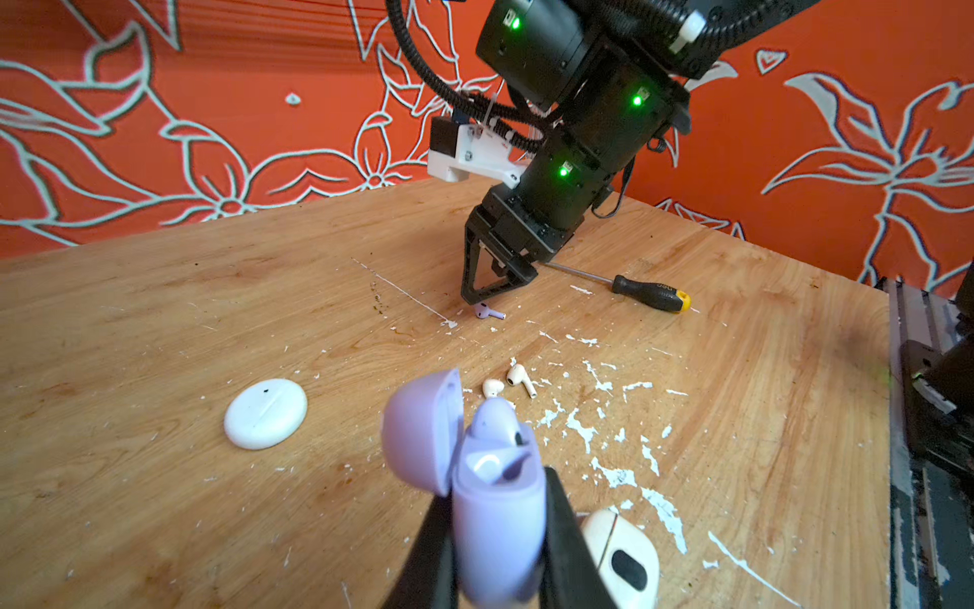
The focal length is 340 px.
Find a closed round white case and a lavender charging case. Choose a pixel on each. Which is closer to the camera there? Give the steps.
Closed round white case: pixel (267, 414), depth ≈ 23.5 cm
Lavender charging case: pixel (498, 518), depth ≈ 6.6 cm
Compare the depths: 6.6 < 23.5
Closer to the camera: lavender charging case
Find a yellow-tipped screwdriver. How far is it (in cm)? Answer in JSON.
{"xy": [648, 295], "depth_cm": 41.0}
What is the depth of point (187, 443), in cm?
23.3
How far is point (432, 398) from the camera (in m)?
0.083
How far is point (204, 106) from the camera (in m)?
0.444
